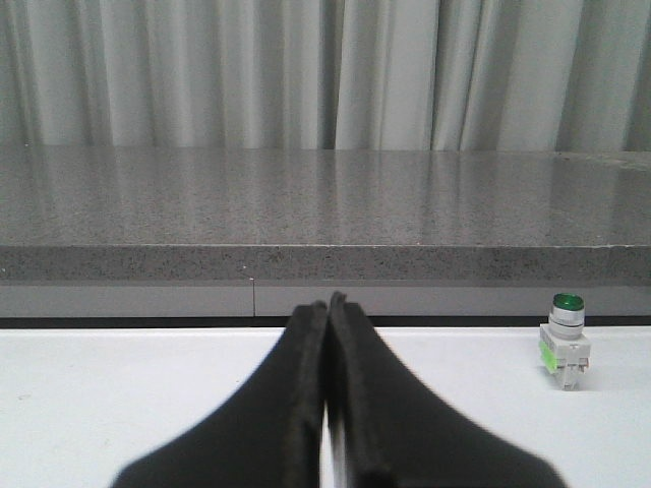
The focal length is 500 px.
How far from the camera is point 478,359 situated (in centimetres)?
48.6

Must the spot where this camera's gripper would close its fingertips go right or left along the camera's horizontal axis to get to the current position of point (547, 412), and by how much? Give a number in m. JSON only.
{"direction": "right", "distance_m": 0.182}

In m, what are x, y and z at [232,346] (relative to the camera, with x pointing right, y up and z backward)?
(-0.093, -0.122, -0.499)

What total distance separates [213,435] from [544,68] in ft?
3.974

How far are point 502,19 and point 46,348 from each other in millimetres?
1019

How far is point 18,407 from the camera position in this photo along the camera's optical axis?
0.406 metres

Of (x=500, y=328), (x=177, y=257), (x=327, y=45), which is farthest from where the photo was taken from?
(x=327, y=45)

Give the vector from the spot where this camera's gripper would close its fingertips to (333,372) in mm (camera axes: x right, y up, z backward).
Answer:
(2, 2, 11)

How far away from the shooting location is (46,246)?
496 millimetres

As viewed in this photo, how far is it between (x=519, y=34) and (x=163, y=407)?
103.3cm

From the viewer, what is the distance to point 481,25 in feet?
3.451

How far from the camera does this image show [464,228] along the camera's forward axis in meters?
0.566

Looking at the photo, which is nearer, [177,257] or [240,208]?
[177,257]

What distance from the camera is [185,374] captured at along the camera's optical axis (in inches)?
17.85

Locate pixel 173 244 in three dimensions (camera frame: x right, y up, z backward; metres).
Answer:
(-0.152, -0.021, -0.502)

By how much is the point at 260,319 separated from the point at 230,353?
0.200 feet

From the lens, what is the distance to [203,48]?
3.482 feet

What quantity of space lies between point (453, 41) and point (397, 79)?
0.138 meters

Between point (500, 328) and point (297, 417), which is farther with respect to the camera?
point (500, 328)

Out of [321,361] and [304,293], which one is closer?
[321,361]

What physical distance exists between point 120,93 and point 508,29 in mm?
830

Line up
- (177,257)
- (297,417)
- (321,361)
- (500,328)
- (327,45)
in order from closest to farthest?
1. (297,417)
2. (321,361)
3. (177,257)
4. (500,328)
5. (327,45)

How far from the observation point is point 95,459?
1.172 ft

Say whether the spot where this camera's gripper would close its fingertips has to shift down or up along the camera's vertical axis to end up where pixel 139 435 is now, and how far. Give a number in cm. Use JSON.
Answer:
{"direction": "down", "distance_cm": 12.6}

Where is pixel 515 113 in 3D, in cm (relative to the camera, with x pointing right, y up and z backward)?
(43.1, 25.1, -115.3)

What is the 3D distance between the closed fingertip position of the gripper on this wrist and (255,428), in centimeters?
5.3

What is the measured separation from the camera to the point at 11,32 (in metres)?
1.017
